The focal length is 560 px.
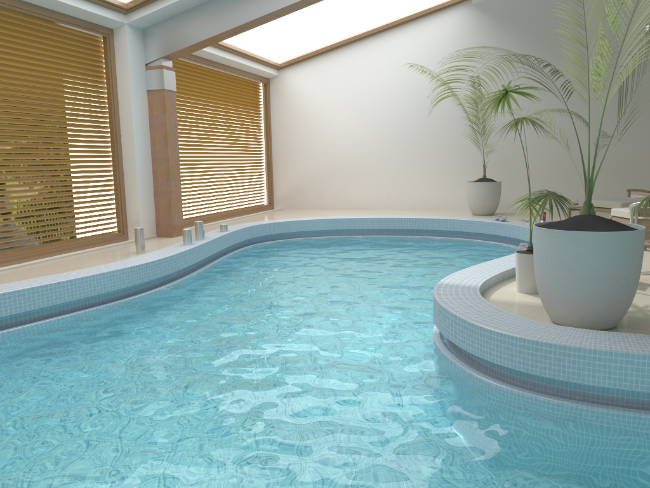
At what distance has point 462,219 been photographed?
9.49 m

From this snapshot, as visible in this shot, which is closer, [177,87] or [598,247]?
[598,247]

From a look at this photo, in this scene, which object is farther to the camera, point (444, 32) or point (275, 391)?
point (444, 32)

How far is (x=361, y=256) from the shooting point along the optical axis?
8.05 m

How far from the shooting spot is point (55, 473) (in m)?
2.51

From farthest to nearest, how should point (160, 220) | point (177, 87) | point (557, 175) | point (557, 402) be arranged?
point (557, 175) > point (177, 87) > point (160, 220) > point (557, 402)

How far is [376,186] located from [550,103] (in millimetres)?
3886

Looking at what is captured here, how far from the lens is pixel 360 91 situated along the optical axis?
1232cm

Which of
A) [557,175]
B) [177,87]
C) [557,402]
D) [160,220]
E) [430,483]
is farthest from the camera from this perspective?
[557,175]

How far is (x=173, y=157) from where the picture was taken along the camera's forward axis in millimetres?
8516

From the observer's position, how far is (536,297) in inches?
174

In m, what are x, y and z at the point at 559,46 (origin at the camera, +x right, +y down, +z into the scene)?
(4.56, -3.85, 10.95)

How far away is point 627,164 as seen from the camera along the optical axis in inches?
428

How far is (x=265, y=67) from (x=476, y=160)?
4938mm

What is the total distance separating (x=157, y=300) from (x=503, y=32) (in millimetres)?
9018

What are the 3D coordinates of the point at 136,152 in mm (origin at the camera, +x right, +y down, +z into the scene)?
(-2728, -1320, 8158)

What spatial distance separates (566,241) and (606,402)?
95cm

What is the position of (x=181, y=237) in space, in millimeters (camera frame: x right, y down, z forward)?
(-2185, -102, 8593)

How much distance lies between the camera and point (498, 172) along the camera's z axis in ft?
38.2

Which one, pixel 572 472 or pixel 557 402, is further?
pixel 557 402

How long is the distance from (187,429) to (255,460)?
1.64 feet

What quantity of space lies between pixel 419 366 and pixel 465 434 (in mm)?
937

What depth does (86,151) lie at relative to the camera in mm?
7861
